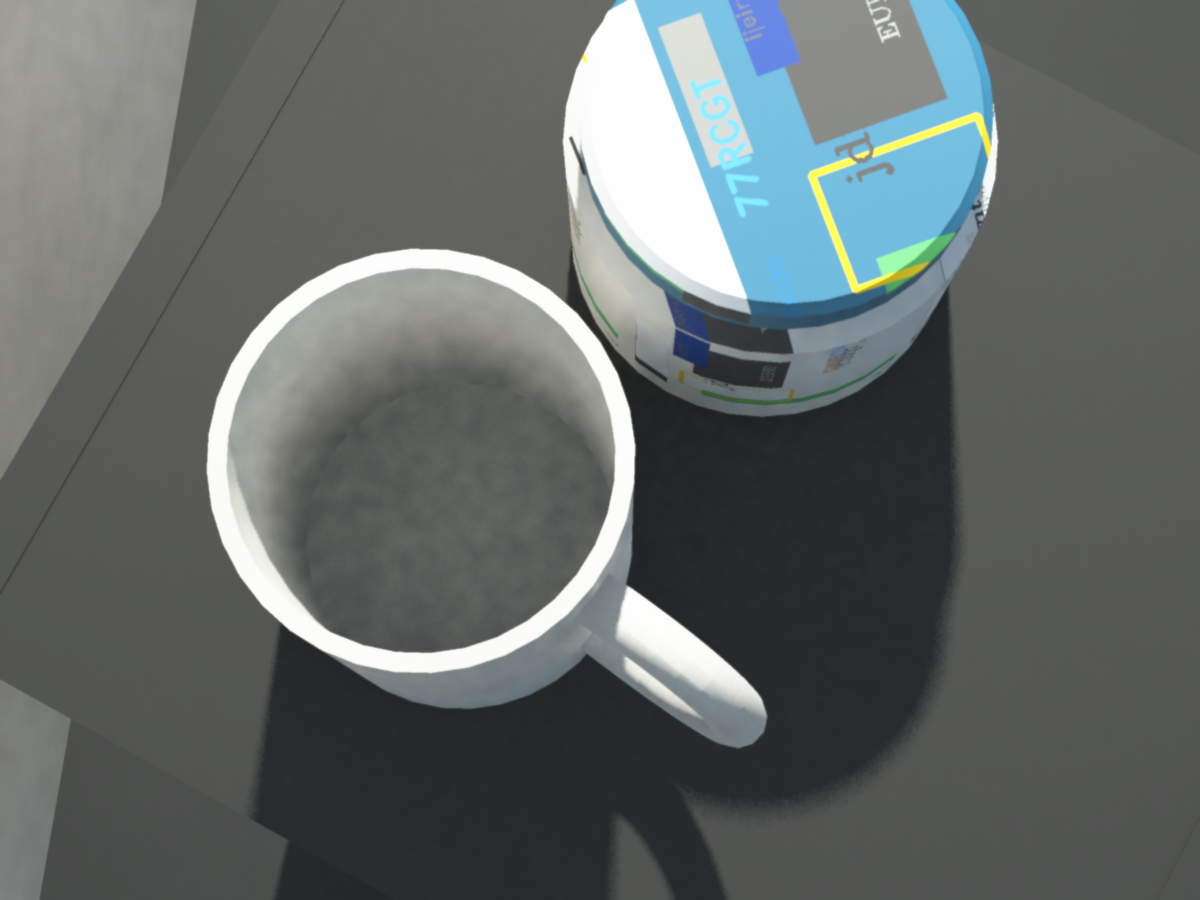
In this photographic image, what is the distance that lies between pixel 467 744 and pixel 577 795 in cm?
2.4

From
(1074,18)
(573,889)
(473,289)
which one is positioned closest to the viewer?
(473,289)

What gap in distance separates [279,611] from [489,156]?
0.517 ft

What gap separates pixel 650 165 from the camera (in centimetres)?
45.3

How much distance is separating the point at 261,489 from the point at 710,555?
11.0 cm

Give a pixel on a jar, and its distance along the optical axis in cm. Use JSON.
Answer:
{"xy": [775, 189], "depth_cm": 45.3}

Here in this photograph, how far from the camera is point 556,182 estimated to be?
55.0 centimetres

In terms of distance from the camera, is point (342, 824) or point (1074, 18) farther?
point (1074, 18)

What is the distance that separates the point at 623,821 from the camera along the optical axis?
0.531m

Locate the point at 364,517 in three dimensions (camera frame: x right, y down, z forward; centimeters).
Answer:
(-4.8, 1.4, 53.6)

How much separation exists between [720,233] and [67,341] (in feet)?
2.305

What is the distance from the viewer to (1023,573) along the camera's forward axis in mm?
538

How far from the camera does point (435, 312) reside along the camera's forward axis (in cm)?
46.7

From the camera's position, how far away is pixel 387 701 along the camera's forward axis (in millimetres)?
535

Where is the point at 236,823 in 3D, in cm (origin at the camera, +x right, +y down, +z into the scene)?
(-16.7, 17.2, 121.5)

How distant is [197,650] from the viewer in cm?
53.7

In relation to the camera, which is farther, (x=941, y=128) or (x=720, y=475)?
(x=720, y=475)

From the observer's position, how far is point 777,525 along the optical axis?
539mm
